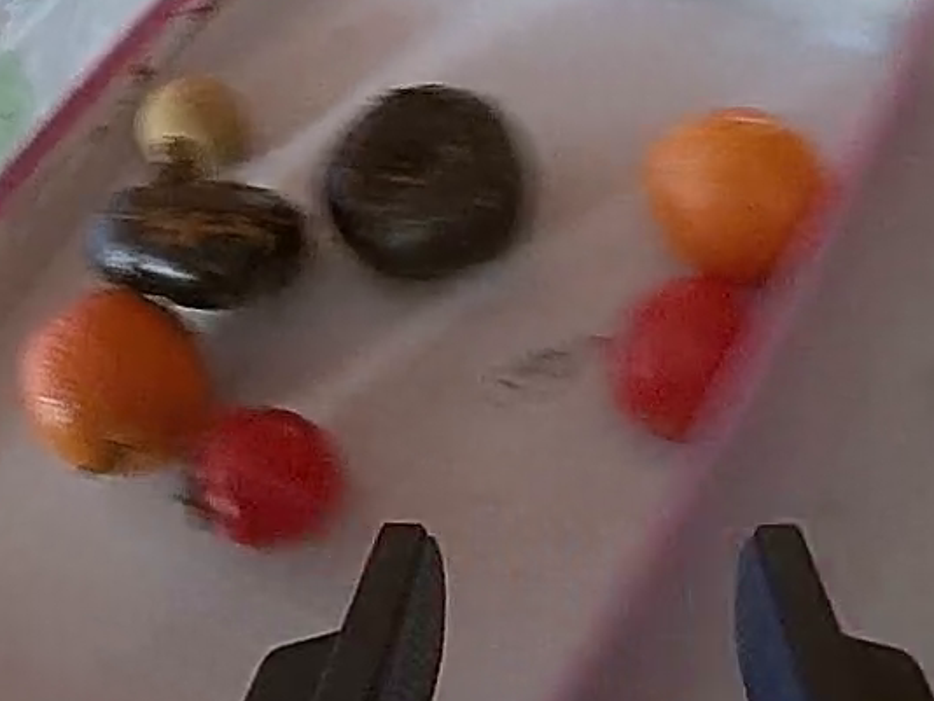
### If the red tomato at (683, 329) is nudged a bit to the right in the camera view, does the horizontal gap between it and the tangerine at (109, 376) shrink?
no

### Which way, left or right in the camera's view, would the red tomato at (683, 329) move if kicked on the side turned away from the tangerine at (109, 376)?
left

